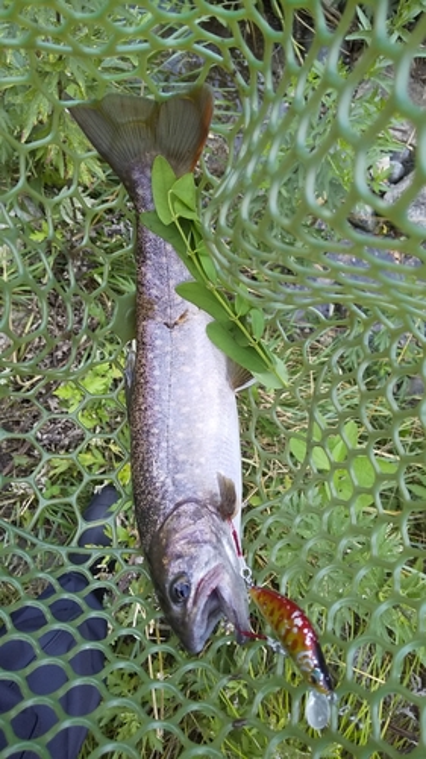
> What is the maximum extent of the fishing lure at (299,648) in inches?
2.5 inches
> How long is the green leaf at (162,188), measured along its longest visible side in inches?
1.2 inches
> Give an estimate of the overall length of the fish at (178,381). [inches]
10.5 inches
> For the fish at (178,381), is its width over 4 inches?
no
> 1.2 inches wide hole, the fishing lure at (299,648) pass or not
yes
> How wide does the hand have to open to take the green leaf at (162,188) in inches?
0.4 inches
